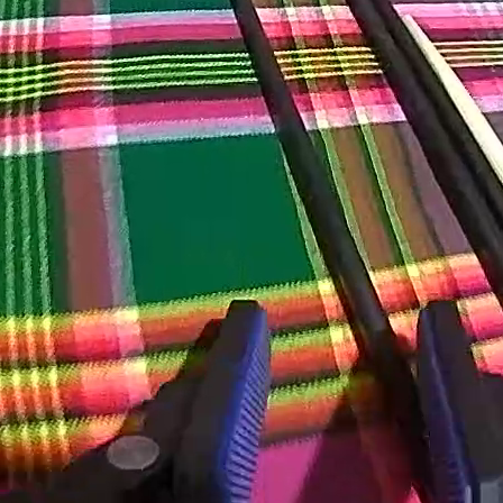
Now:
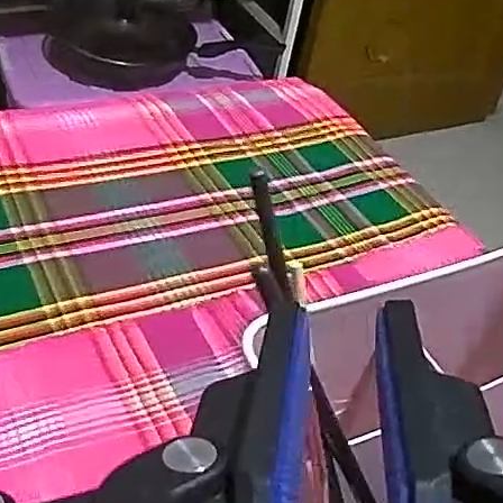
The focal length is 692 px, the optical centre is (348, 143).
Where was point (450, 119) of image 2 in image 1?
out of view
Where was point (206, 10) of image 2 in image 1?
out of view
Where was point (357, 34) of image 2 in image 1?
out of view
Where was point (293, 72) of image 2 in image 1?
out of view
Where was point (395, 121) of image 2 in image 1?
out of view
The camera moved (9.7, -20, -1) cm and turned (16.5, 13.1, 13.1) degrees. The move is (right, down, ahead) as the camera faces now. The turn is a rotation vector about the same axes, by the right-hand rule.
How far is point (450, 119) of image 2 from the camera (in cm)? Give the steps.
In image 1: out of view, so can't triangulate
Depth by eye ≈ 216.0 cm
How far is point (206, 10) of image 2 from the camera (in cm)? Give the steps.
In image 1: out of view, so can't triangulate
Depth by eye ≈ 160.3 cm
